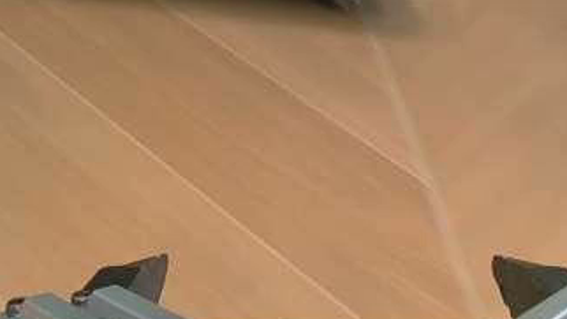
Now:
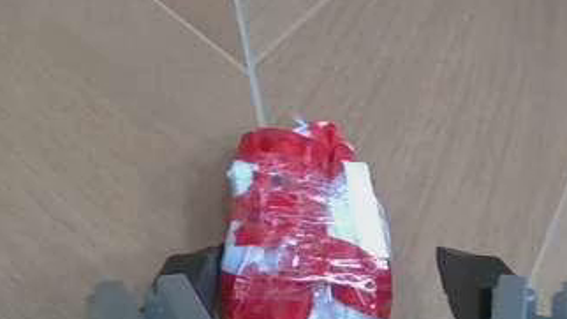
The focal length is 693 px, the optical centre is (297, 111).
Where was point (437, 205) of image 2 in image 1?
out of view
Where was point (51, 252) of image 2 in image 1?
out of view
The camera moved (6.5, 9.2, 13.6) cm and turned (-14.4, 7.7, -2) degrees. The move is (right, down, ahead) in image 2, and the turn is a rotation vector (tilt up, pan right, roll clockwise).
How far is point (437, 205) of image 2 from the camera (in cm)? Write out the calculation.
Match in image 1: out of view, so can't triangulate
Estimated depth ≈ 29.3 cm
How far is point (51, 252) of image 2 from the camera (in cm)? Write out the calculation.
Match in image 1: out of view, so can't triangulate
Estimated depth ≈ 21.7 cm
